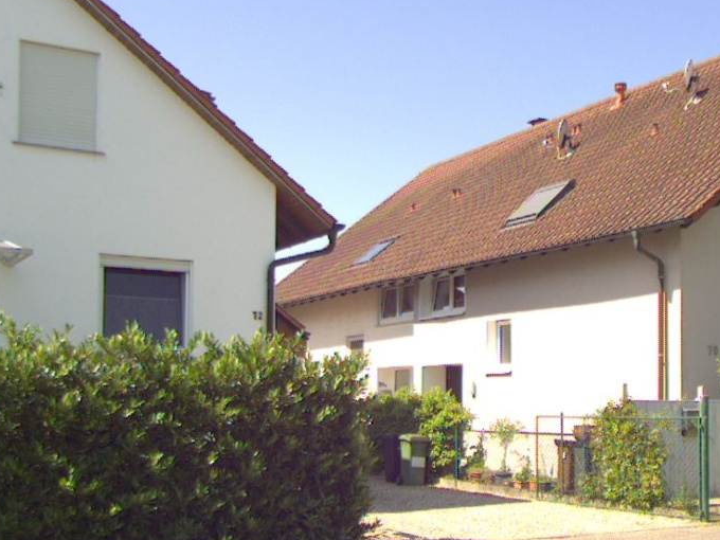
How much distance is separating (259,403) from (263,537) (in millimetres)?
1306

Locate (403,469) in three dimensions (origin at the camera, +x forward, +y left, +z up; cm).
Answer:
(1934, -84, -361)

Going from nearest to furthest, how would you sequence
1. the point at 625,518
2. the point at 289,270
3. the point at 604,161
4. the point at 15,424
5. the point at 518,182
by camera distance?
the point at 15,424 → the point at 625,518 → the point at 604,161 → the point at 518,182 → the point at 289,270

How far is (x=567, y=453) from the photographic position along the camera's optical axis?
53.6 ft

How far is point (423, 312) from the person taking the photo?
83.7ft

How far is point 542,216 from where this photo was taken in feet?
71.3

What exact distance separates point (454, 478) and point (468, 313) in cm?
599

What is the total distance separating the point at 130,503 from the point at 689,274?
11.9 meters

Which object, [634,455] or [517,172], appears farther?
[517,172]

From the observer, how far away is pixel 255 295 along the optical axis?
15.6 m

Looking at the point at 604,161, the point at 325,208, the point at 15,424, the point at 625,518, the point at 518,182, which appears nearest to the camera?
the point at 15,424

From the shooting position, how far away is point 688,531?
11.6 m

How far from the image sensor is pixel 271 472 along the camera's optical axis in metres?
10.5

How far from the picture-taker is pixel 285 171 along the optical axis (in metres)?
15.7

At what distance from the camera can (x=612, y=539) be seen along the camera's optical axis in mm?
11154

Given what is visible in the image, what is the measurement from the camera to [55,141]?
1450 cm

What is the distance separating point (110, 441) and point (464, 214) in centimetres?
1750

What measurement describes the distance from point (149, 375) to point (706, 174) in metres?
11.4

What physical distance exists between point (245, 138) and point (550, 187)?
9.53 meters

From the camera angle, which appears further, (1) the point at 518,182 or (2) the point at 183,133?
(1) the point at 518,182

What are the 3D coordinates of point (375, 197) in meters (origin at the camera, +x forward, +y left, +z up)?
(37.15, -0.58, 2.41)

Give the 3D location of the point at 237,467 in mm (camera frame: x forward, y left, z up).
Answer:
(10196, 1187, -1871)

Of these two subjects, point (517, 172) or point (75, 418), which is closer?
point (75, 418)
